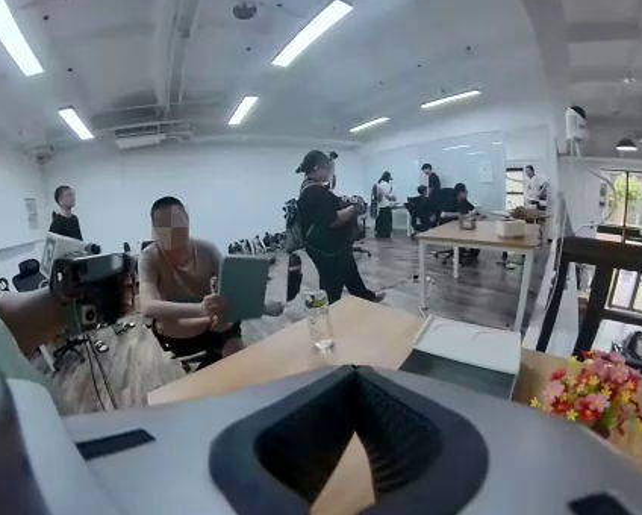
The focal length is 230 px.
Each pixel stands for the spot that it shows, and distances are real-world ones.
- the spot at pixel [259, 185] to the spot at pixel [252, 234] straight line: 118 centimetres
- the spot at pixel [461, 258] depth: 304 centimetres
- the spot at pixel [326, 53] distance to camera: 307 centimetres
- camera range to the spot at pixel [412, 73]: 372 centimetres
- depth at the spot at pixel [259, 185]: 538 centimetres
